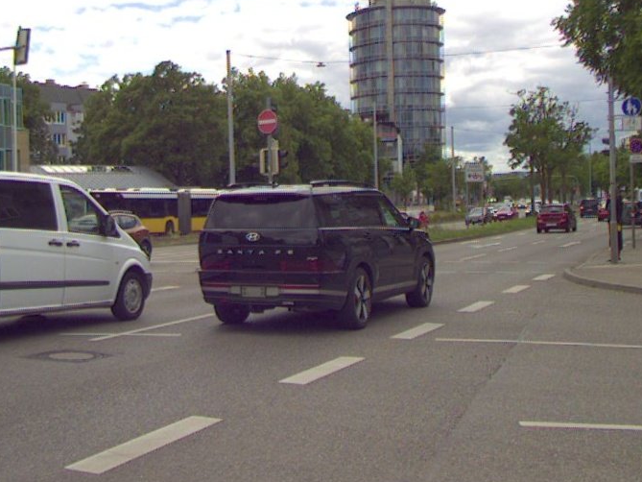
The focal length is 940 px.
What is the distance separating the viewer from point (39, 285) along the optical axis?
1088cm

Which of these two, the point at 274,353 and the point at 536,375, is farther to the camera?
the point at 274,353

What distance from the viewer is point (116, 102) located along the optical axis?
256 feet

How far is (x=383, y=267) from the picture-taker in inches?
500

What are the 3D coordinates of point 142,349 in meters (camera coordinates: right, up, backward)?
(-1.77, -1.03, -9.20)

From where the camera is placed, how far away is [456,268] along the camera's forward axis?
19.8 m

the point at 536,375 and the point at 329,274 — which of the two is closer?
the point at 536,375

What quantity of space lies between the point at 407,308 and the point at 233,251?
135 inches

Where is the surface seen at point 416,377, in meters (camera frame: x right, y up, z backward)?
(0.74, -1.06, -7.79)

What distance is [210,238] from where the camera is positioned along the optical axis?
10.2 meters

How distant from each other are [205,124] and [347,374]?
225 feet

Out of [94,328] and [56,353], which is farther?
[94,328]

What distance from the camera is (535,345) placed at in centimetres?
961

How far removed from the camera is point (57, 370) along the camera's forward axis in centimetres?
791

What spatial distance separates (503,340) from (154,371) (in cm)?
374

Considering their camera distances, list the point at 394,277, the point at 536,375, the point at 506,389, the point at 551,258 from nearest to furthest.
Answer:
the point at 506,389 < the point at 536,375 < the point at 394,277 < the point at 551,258

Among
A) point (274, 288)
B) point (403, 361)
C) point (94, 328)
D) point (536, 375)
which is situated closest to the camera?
point (536, 375)

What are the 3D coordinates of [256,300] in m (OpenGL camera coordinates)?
(-0.70, -0.60, -10.02)

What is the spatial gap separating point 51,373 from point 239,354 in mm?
1890

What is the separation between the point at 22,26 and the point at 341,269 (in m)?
16.7

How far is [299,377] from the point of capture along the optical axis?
7838 millimetres

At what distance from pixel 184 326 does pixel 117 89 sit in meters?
68.4

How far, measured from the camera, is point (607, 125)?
22587 mm
